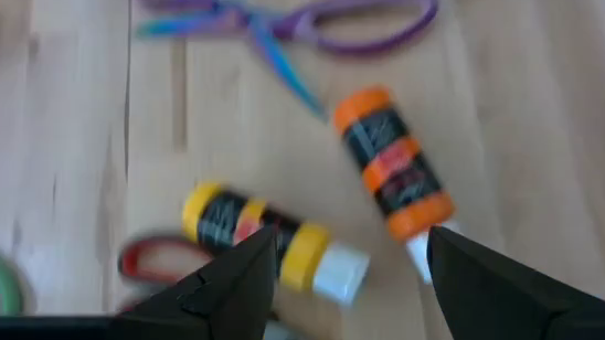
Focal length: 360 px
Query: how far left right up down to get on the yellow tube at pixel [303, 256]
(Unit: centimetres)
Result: Left by 1.9 centimeters, down by 3.9 centimeters
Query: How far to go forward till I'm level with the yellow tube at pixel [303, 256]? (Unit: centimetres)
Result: 5.2 centimeters
